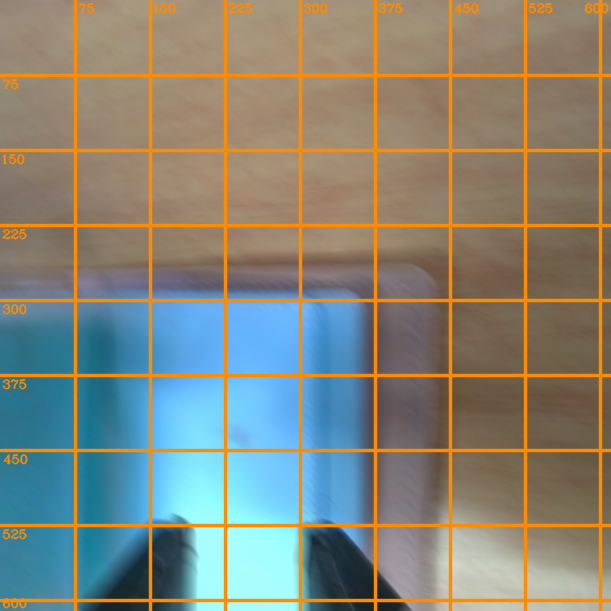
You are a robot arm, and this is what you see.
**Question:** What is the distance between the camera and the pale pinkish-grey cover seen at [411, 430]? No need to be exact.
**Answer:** The pale pinkish-grey cover seen at [411, 430] sits 5 inches from the camera.

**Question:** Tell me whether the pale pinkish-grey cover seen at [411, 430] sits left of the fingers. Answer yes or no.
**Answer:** No

